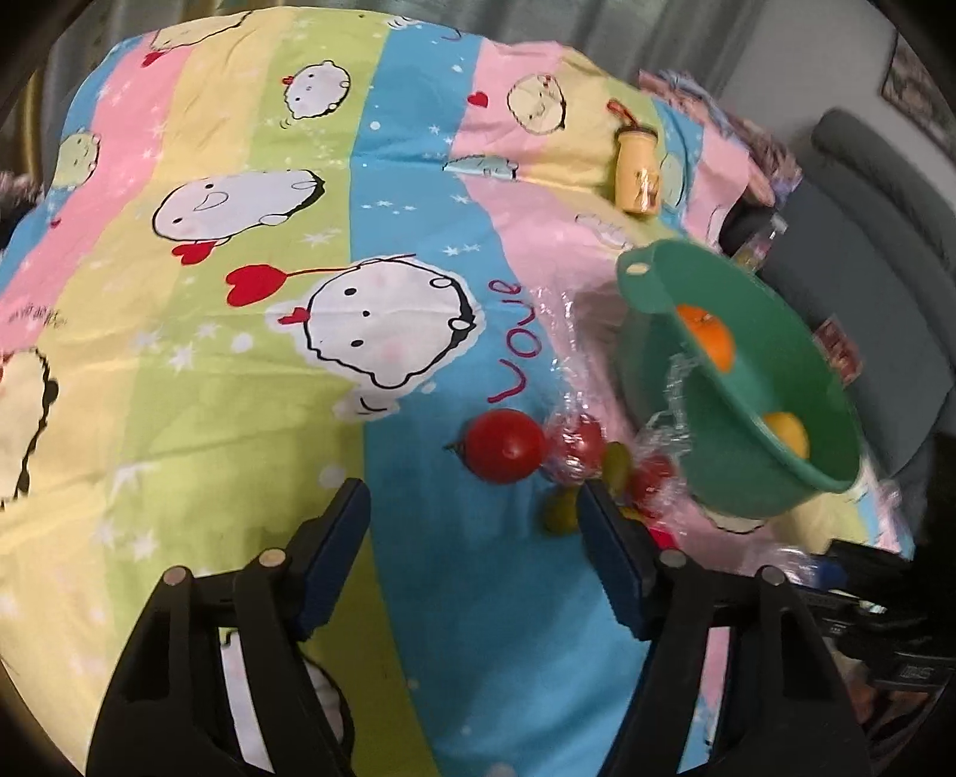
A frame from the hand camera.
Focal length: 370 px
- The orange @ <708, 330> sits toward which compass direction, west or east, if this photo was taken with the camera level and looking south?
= west
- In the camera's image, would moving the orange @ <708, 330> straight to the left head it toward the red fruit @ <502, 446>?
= yes
